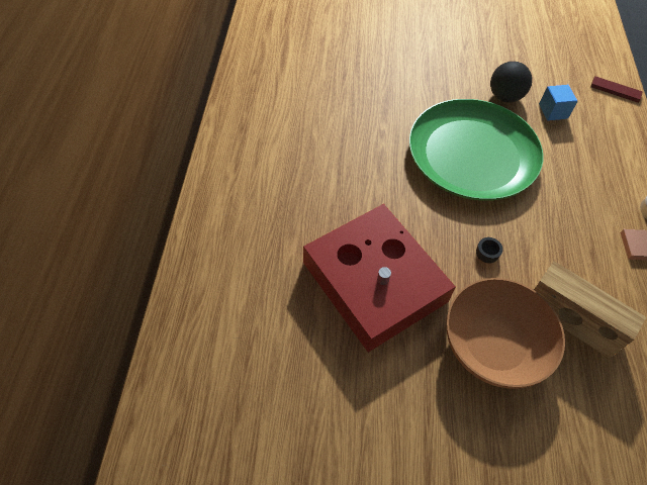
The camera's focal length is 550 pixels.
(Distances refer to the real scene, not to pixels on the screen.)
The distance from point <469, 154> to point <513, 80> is 14 cm.
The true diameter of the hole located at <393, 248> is 3 cm.
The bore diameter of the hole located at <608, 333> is 2 cm.
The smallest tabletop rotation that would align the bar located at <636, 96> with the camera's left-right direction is 27°.
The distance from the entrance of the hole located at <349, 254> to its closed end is 2 cm.
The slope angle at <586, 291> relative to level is 0°.
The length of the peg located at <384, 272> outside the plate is 2 cm.
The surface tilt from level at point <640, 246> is 0°.
